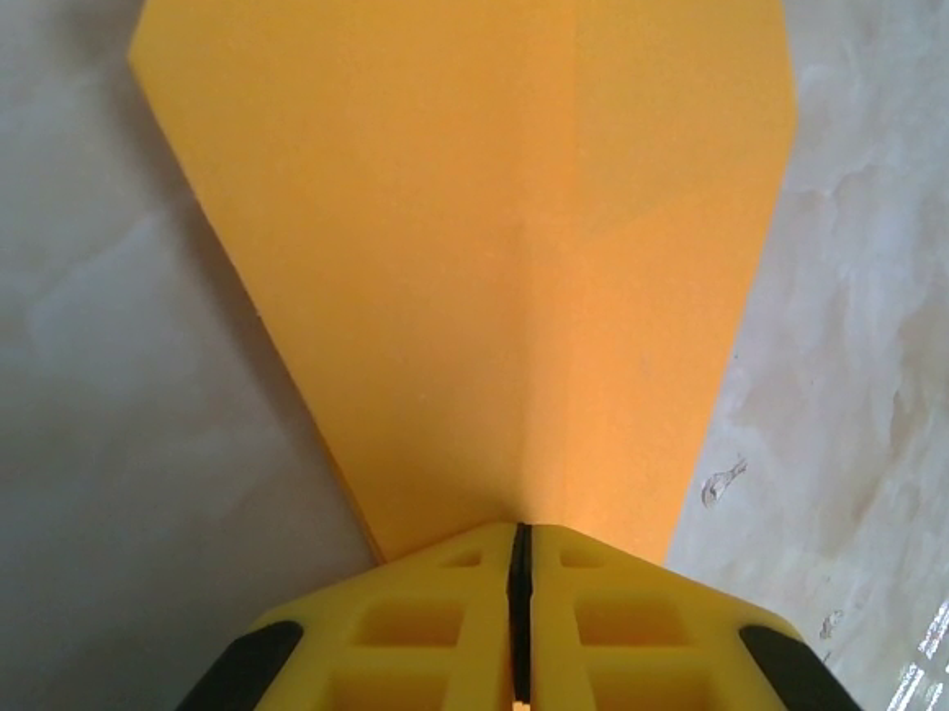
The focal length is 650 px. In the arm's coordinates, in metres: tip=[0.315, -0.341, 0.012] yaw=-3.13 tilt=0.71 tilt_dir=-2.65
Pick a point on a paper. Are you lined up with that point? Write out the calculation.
Paper: at (491, 221)
Spot straight below the gripper: (512, 554)
Error right in the image ≈ -0.008 m
Error up in the image ≈ 0.049 m
Image right, in the arm's axes = (cos(yaw), sin(yaw)) = (cos(-3.13), sin(-3.13)) = (-1.000, -0.012)
Image up, in the arm's axes = (-sin(yaw), cos(yaw)) = (0.012, -1.000)
Move = error right × image right + error up × image up = -0.008 × (-1.000, -0.012) + 0.049 × (0.012, -1.000) = (0.009, -0.049) m
New position = tip + move = (0.315, -0.341) + (0.009, -0.049) = (0.324, -0.390) m
Length of the move = √(0.009² + (-0.049)²) = 0.050 m
Lined up (within 0.02 m)? 0.050 ≥ 0.02, so no
